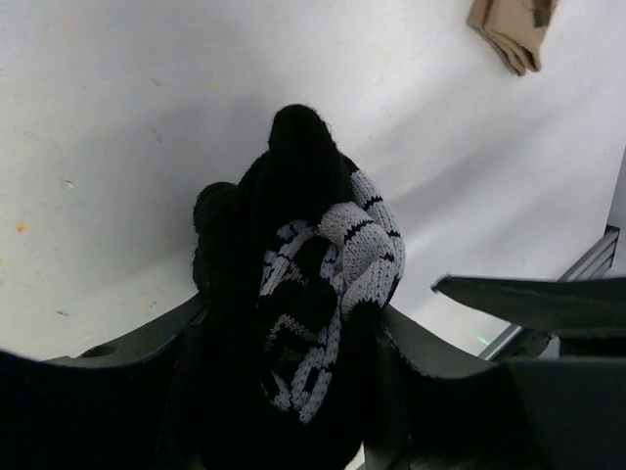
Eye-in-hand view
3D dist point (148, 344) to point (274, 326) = 1.4 inches
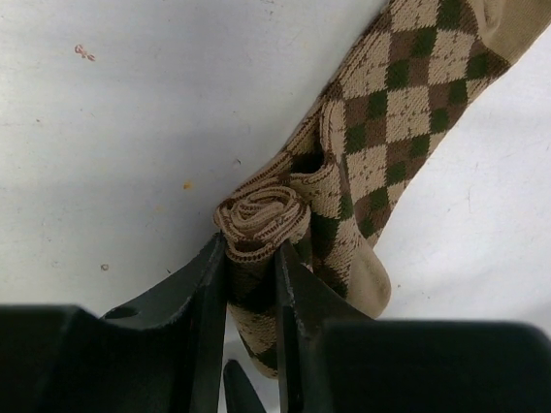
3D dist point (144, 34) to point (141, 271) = 3.5 inches
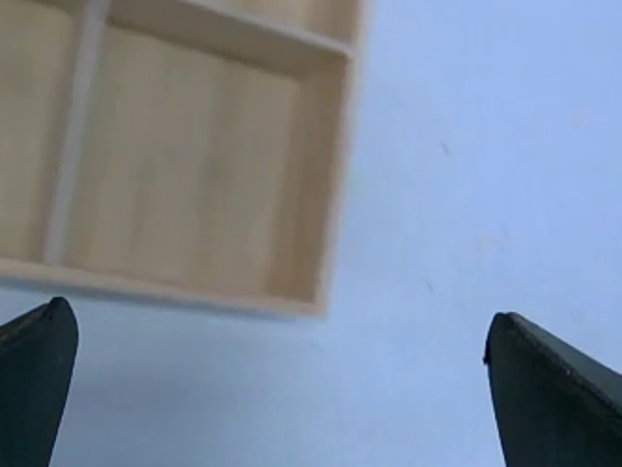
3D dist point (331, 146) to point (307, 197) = 1.0 inches
